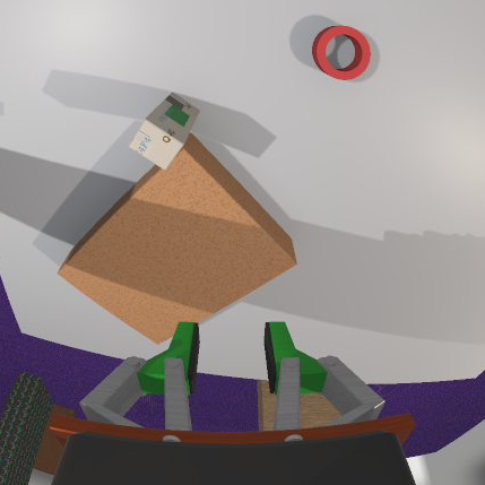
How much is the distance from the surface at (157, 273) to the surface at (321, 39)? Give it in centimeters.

26.8cm.

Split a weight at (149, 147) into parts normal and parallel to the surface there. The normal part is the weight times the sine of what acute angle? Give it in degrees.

90 degrees.

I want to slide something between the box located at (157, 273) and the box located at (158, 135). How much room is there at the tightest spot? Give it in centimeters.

0.5cm.

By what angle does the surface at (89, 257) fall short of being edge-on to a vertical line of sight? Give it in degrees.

90 degrees.

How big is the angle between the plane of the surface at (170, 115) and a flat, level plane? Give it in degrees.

90 degrees.

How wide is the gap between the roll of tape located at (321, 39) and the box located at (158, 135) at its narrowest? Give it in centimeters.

11.1cm.

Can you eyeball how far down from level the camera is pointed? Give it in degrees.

54 degrees.

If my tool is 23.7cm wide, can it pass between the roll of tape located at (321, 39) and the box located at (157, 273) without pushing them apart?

No.

